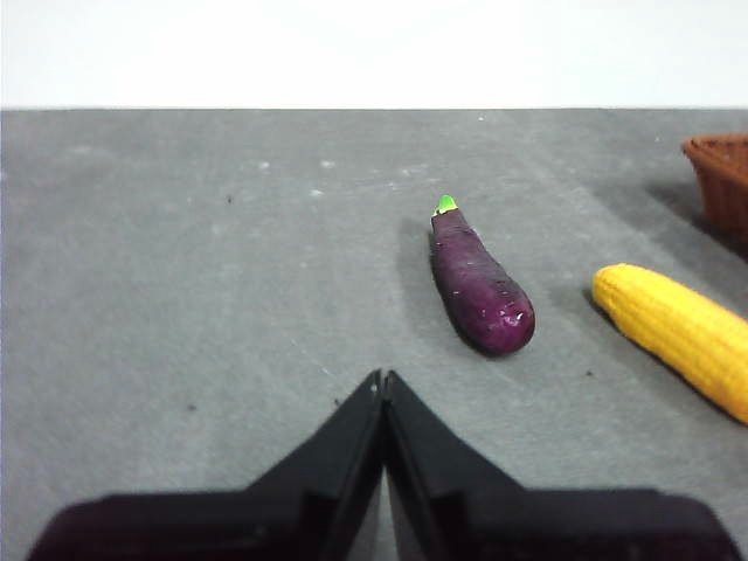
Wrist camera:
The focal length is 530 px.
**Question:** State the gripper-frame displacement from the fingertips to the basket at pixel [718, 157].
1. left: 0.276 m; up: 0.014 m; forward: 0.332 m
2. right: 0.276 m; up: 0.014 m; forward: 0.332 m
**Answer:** 2

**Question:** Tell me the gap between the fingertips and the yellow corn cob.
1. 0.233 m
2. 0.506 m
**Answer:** 1

